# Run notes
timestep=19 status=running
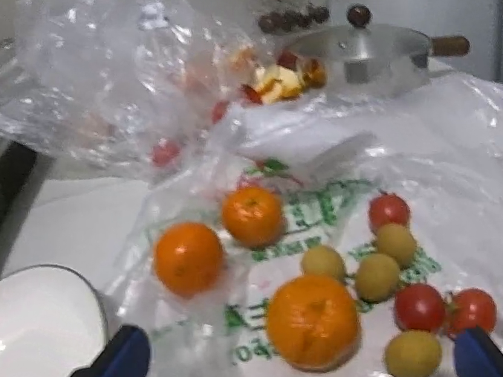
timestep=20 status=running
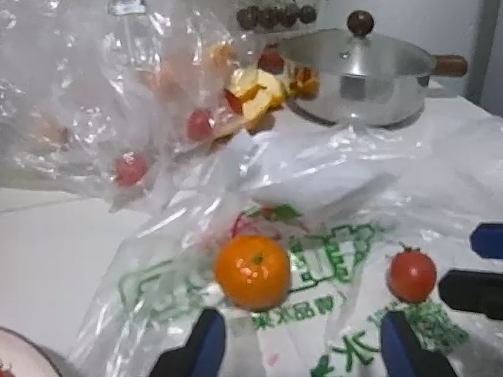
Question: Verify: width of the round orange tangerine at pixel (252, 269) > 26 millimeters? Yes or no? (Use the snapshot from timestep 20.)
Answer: yes

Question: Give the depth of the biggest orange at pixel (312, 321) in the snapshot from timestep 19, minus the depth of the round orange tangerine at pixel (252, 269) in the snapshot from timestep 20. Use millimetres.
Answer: -24

